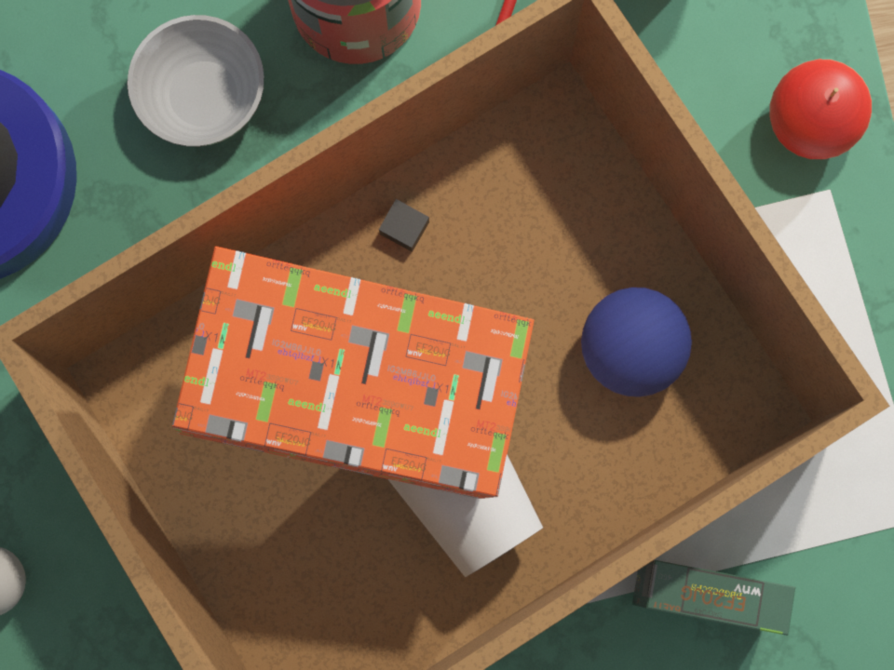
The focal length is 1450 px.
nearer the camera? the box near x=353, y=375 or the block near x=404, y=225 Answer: The box.
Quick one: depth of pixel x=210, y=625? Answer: About 860 millimeters.
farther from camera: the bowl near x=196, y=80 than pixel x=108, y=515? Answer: Yes.
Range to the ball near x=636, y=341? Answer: About 850 millimeters.
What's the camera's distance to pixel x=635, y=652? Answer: About 891 millimeters.
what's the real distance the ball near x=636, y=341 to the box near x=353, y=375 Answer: About 182 millimeters.
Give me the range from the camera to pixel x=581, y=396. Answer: About 912 millimeters.
